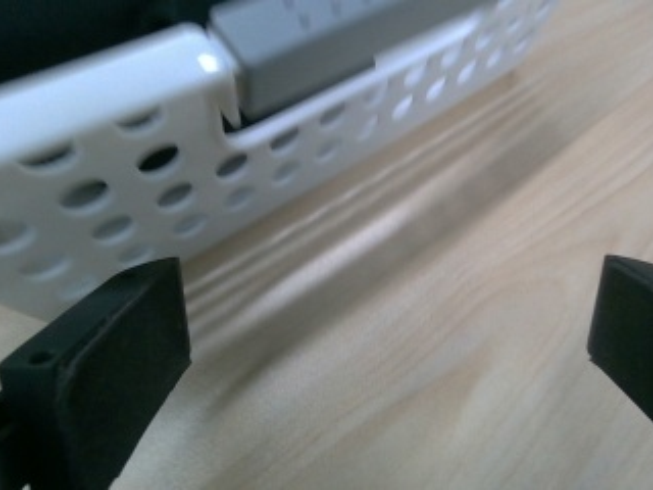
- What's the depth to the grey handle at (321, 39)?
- Roughly 6.9 centimeters.
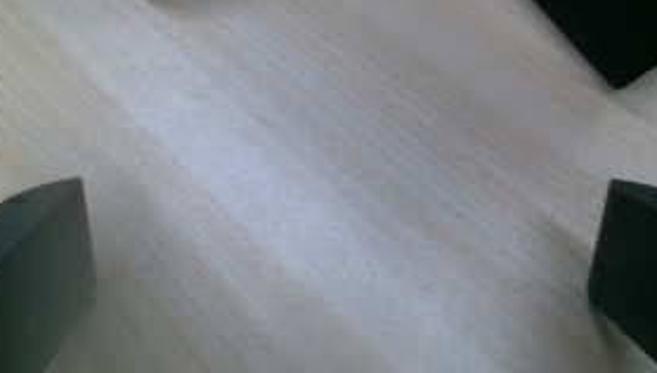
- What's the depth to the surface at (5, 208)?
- Roughly 6.9 centimeters.
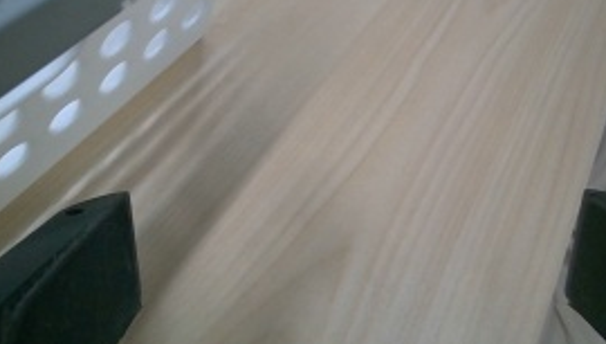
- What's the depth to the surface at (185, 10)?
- Roughly 12.8 centimeters.
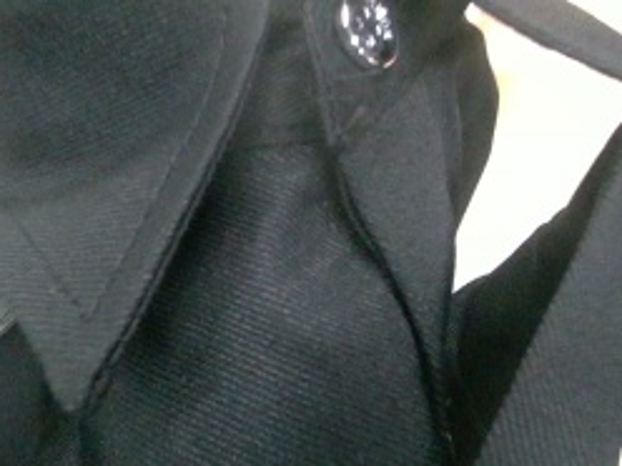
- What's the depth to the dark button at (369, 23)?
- Roughly 7.1 centimeters.
